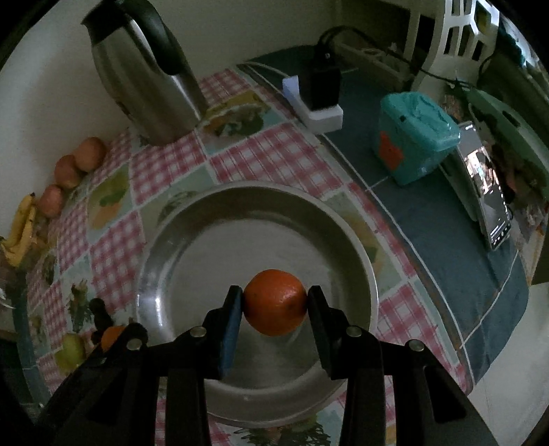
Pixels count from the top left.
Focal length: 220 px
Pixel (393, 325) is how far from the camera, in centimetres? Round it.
17 cm
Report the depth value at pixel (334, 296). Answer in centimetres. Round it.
18 cm
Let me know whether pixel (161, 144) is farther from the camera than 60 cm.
No
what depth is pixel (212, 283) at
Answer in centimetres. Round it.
21 cm
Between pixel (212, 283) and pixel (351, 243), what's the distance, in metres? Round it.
0.14 m
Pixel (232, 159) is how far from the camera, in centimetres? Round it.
26 cm
